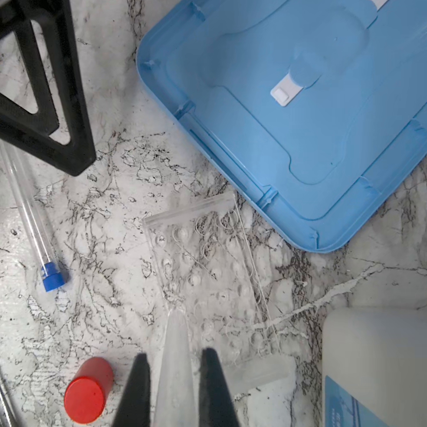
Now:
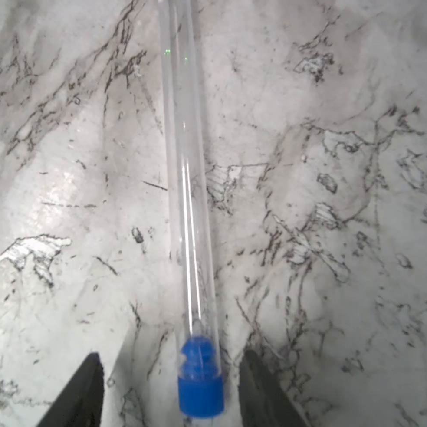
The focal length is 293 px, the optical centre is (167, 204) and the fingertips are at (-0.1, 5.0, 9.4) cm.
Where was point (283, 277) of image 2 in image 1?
[82, 225]
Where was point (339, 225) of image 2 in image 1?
[101, 194]
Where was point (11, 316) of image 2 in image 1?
out of view
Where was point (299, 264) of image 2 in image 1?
[88, 217]
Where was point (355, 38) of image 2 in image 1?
[90, 104]
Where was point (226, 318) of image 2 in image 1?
[62, 251]
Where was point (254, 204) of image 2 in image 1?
[62, 199]
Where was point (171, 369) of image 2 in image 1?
[43, 281]
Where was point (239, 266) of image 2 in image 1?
[62, 228]
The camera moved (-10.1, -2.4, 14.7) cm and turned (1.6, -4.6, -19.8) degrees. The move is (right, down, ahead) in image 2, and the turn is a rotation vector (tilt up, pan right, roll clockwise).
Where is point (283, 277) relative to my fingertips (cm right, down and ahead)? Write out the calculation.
Same point in image 1: (82, 225)
Lens distortion: small
Corrected for the turn = (82, 225) rotated by (-1.6, 4.6, 19.8) degrees = (103, 207)
Parallax in x = 103 - 283 = -180 px
Pixels from centre = 103 - 167 = -64 px
Depth = (focal length * move right - pixels from centre * move ahead) / parallax = (293 * (-10.1) - (-64) * 14.7) / (-180) = (-2959.3 - (-940.8)) / (-180) = -2018.5 / (-180) = 11.2 cm
Right of the camera: about 4.4 cm
Down from the camera: about 2.6 cm
Offset = (right, down, depth) - fingertips = (4.4, 2.6, 11.2) - (-0.1, 5.0, 9.4) = (4.5, -2.4, 1.8) cm
Between the fingers? no
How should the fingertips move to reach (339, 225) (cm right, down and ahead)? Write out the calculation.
Same point in image 1: (101, 194)
Lens distortion: small
Corrected for the turn = (101, 194) rotated by (-1.6, 4.6, 19.8) degrees = (131, 185)
Parallax in x = 131 - 339 = -208 px
Pixels from centre = 131 - 167 = -36 px
Depth = (focal length * move right - pixels from centre * move ahead) / parallax = (293 * (-10.1) - (-36) * 14.7) / (-208) = (-2959.3 - (-529.2)) / (-208) = -2430.1 / (-208) = 11.7 cm
Right of the camera = (x - centre x) * depth / focal length = (339 - 167) * 11.7 / 293 = 6.9 cm
Down from the camera = (y - centre y) * depth / focal length = (225 - 204) * 11.7 / 293 = 0.8 cm
Offset = (right, down, depth) - fingertips = (6.9, 0.8, 11.7) - (-0.1, 5.0, 9.4) = (7.0, -4.2, 2.3) cm
Between the fingers? no
